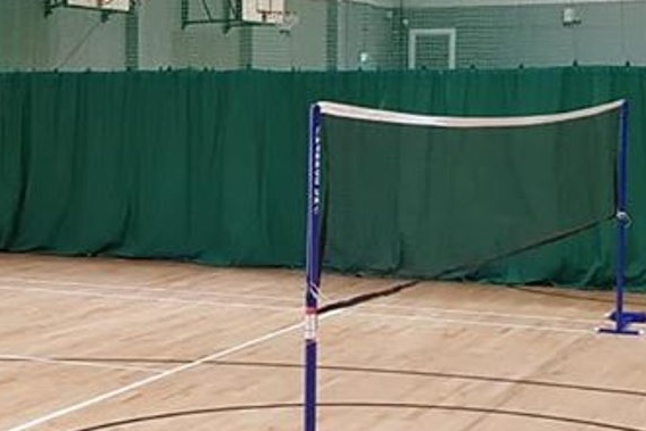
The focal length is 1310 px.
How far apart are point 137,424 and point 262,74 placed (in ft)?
22.4

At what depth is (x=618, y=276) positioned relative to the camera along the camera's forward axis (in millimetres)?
9216

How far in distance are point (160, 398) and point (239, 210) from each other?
19.8ft

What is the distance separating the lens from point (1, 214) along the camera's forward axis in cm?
1383

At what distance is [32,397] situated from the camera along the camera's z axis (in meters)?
6.76

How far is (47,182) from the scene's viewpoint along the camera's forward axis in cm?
1364

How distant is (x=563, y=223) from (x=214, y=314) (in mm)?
3037

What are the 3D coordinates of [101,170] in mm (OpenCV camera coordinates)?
(-2273, -467, 13390)

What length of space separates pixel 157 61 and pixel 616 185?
10.4 metres

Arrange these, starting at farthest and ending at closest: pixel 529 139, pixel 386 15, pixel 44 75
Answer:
1. pixel 386 15
2. pixel 44 75
3. pixel 529 139

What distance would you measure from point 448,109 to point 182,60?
28.8ft

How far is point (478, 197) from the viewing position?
11.6 metres

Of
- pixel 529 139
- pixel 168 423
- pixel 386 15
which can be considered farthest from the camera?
pixel 386 15

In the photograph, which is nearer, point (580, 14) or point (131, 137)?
point (131, 137)

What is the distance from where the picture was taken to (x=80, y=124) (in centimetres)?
1349

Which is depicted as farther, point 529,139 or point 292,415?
point 529,139

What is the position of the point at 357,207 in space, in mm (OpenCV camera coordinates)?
(300, -70, 11500)

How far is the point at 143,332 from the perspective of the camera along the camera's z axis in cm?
883

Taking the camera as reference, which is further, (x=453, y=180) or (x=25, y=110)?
(x=25, y=110)

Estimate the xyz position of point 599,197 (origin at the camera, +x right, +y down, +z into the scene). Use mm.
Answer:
(2171, -144, 10478)

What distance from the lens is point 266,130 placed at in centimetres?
1260

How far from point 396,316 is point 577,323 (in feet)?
4.20

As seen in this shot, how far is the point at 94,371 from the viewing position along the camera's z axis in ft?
24.5
